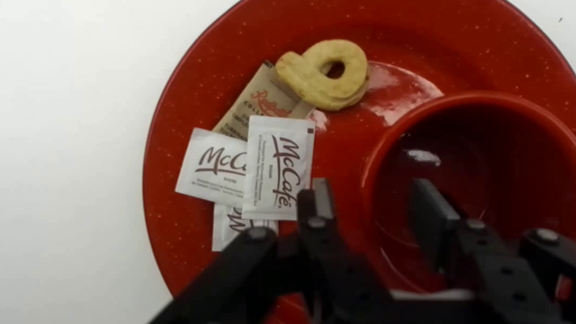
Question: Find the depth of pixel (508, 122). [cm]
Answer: 18.0 cm.

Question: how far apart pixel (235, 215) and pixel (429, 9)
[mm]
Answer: Roughly 166 mm.

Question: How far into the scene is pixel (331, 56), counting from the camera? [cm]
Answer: 23.2 cm or so.

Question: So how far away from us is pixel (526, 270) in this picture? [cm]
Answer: I'd estimate 9.7 cm.

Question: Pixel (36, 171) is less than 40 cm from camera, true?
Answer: yes

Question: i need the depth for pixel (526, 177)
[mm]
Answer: The depth is 193 mm.

